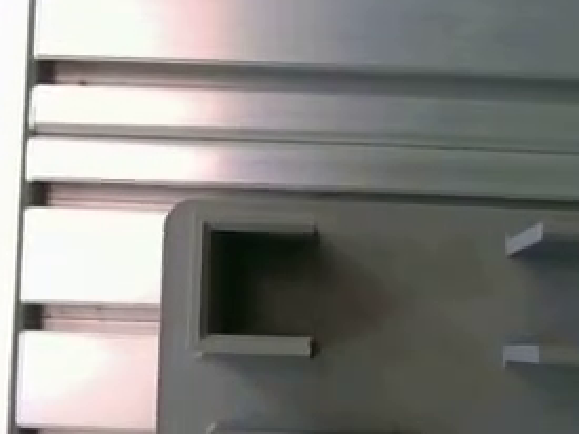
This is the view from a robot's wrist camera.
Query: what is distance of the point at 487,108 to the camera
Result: approximately 27.7 cm
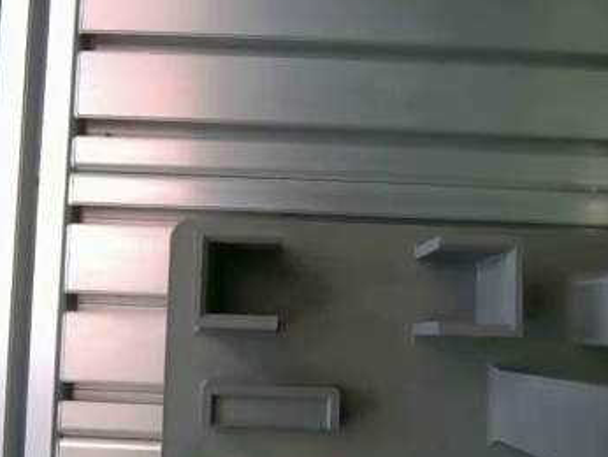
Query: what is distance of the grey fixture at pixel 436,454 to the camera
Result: approximately 30.0 cm
